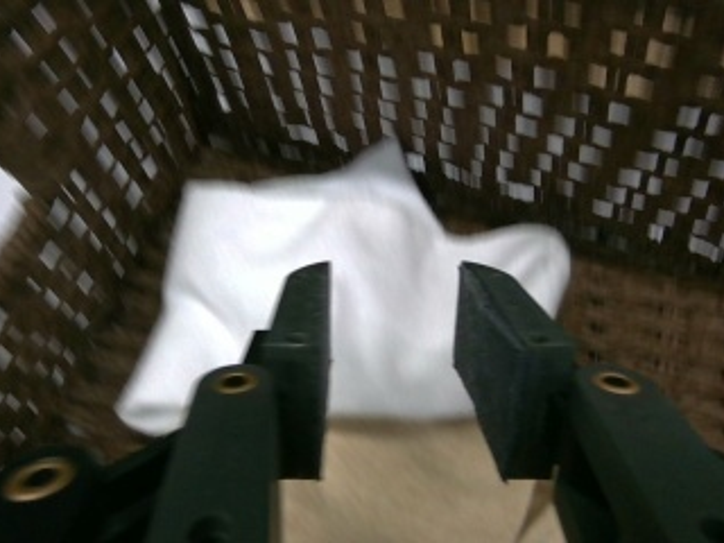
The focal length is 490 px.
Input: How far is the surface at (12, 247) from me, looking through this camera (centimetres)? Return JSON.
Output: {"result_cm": 13.3}
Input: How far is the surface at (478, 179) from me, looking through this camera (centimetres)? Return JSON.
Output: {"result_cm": 21.3}
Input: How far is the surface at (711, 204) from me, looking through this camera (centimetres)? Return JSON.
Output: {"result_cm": 18.1}
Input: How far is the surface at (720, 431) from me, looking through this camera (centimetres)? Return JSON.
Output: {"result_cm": 17.7}
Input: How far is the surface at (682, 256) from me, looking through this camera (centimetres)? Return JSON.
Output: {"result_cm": 20.5}
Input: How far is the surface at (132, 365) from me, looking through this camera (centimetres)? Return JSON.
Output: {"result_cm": 18.4}
